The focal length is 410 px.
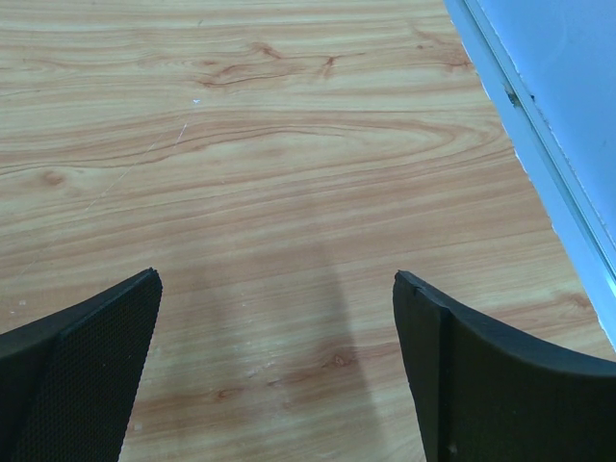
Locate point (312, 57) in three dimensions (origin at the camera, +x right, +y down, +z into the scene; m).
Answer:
(0.003, -0.107, 0.254)

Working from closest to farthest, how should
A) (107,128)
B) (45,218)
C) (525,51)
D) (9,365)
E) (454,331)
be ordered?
(9,365)
(454,331)
(45,218)
(107,128)
(525,51)

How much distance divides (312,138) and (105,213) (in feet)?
0.374

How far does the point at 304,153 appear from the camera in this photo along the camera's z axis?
226 millimetres

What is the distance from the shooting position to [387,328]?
198 mm

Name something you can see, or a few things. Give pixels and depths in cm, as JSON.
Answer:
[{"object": "wall rail", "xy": [562, 184], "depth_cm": 29.0}]

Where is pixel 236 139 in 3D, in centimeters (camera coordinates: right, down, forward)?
(-3.9, -4.9, 22.1)

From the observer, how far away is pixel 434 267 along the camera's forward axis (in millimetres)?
216

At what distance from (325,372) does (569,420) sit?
135 millimetres

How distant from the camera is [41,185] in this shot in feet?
0.619

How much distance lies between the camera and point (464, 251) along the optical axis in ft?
0.733

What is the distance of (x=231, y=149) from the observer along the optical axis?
217mm

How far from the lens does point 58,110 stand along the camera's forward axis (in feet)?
0.672

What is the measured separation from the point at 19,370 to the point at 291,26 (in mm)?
247

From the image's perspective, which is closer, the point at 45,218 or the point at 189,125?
the point at 45,218

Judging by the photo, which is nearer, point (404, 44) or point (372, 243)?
point (372, 243)

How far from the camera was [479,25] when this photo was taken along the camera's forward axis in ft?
1.097

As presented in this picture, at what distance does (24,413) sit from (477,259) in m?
0.208
